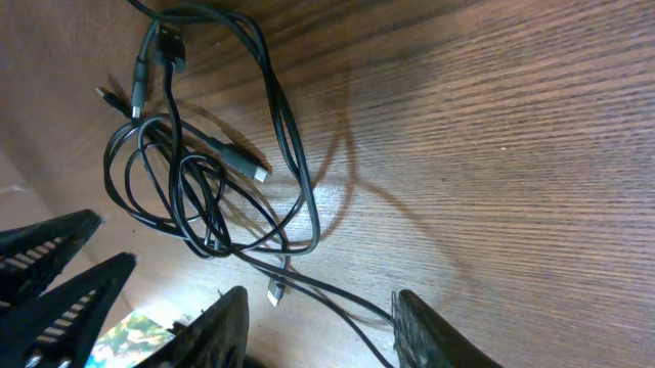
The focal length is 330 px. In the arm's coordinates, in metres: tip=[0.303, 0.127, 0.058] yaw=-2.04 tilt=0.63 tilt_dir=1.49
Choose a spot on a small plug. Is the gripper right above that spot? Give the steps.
Small plug: at (276, 286)
Going straight down, the gripper lands at: (415, 184)
Offset right in the image ≈ -0.089 m
Offset up in the image ≈ -0.138 m
Image right, in the arm's axes = (cos(yaw), sin(yaw)) = (cos(-2.04), sin(-2.04)) = (-0.452, -0.892)
Image up, in the arm's axes = (-sin(yaw), cos(yaw)) = (0.892, -0.452)
Move = offset right * image right + offset up * image up = -0.089 * (-0.452, -0.892) + (-0.138) * (0.892, -0.452) = (-0.083, 0.142) m
Target = tip + move = (0.303, 0.127) + (-0.083, 0.142) = (0.220, 0.269) m
Length of the move = sqrt((-0.083)^2 + 0.142^2) = 0.164 m
Lined up (within 0.02 m)? 0.164 >= 0.02, so no
